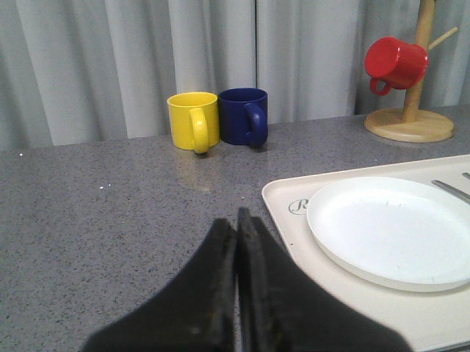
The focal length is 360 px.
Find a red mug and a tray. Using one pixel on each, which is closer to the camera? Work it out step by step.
Red mug: pixel (397, 62), depth ~ 55.1 cm
Tray: pixel (433, 319), depth ~ 30.1 cm
Comparison: 30.1 < 55.1
Closer: tray
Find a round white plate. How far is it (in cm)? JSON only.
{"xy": [397, 232], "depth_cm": 39.9}
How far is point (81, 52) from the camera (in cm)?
64.3
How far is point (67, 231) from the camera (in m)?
0.437
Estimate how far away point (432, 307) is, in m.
0.311
